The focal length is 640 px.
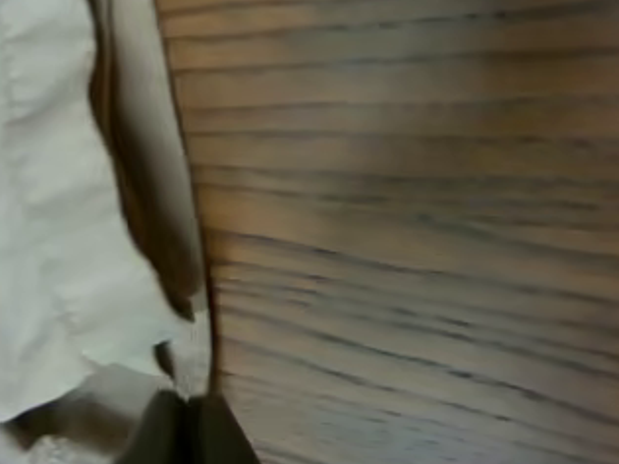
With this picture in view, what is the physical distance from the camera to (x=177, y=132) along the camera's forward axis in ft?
0.503

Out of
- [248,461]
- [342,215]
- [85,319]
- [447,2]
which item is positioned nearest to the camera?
[248,461]

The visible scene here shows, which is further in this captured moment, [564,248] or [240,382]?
[240,382]

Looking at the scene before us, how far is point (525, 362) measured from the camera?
6.09 inches

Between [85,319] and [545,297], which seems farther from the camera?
[85,319]

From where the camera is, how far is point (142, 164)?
0.521ft

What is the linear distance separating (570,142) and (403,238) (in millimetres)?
38

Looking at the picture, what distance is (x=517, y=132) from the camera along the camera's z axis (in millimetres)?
137

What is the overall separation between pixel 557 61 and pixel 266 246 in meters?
0.074

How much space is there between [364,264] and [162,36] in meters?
0.072

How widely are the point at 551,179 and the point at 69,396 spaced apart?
0.473ft

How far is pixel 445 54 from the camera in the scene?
0.135 meters

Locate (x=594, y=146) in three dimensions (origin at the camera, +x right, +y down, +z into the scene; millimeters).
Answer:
(54, -17, 135)

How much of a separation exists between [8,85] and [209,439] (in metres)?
0.121

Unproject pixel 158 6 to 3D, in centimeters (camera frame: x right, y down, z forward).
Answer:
(-3.5, -5.3, 14.3)

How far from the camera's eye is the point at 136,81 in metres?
0.151

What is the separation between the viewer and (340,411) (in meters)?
0.171

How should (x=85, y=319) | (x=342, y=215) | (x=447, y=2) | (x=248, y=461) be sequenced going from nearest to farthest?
(x=248, y=461) → (x=447, y=2) → (x=342, y=215) → (x=85, y=319)

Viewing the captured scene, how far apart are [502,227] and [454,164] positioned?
0.66 inches

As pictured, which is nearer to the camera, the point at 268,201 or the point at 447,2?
the point at 447,2

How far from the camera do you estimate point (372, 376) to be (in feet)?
0.542

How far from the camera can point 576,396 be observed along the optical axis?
0.508ft

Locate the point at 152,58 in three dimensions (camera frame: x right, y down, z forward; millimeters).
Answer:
(-38, -42, 148)
